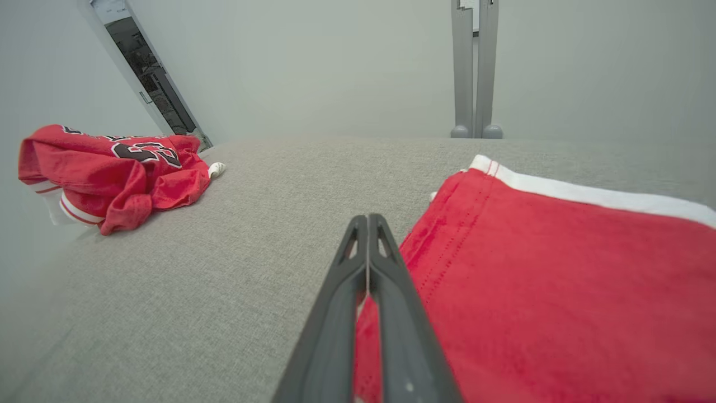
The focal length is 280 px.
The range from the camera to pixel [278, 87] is 78 cm.
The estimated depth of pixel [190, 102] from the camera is 100 cm.
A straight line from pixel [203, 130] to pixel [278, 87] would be 48 cm long.
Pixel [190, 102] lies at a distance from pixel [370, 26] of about 77 cm.
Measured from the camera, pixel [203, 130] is 107 cm away.
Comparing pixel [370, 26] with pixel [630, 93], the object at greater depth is pixel [370, 26].
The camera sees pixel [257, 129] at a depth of 94 cm.
